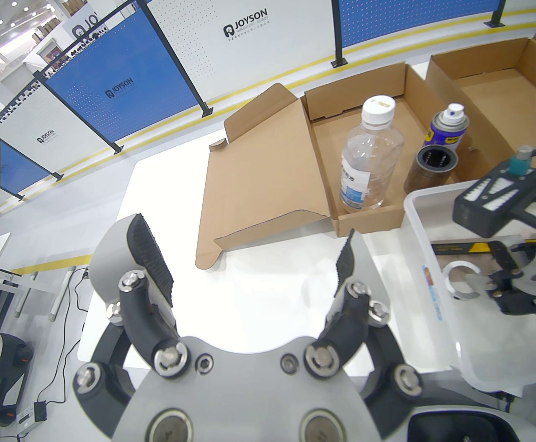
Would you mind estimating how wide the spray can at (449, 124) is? 4.3 centimetres
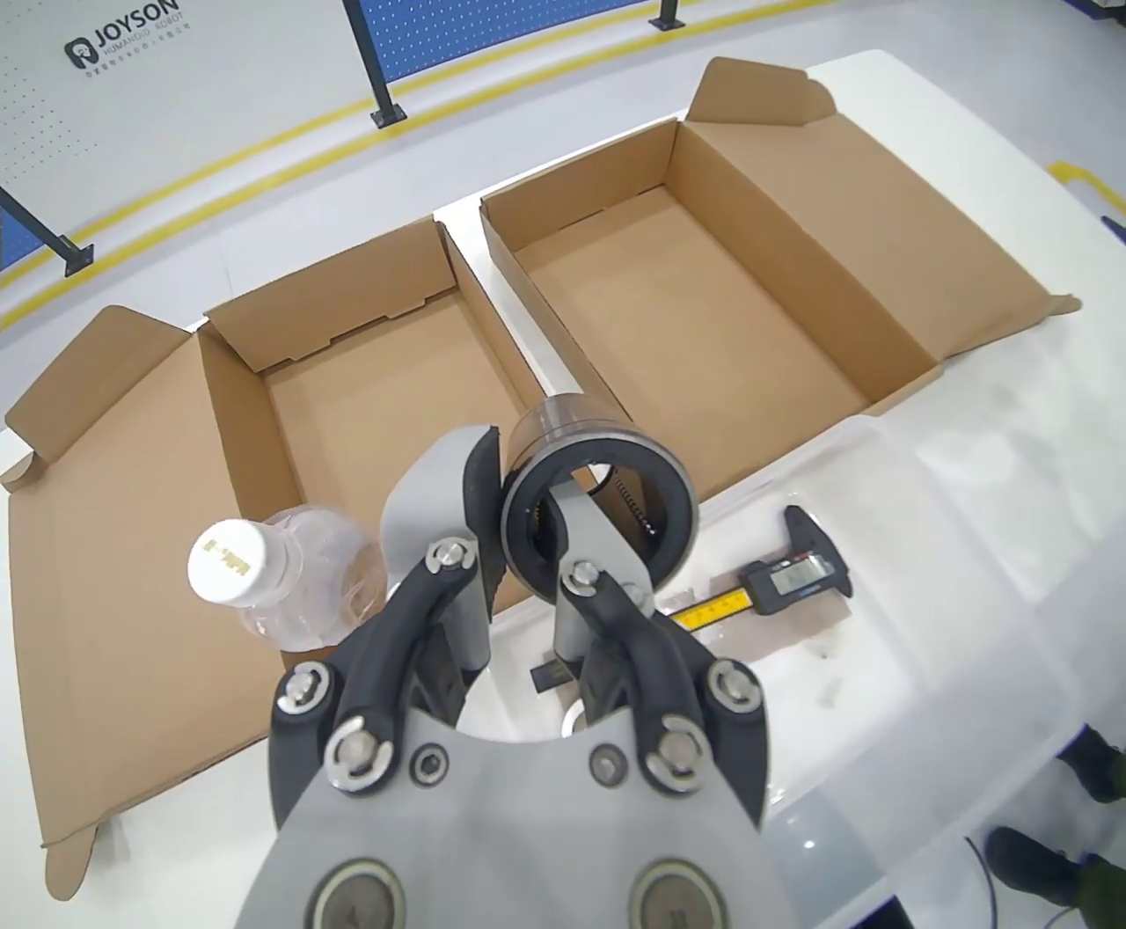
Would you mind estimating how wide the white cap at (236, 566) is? 3.3 centimetres
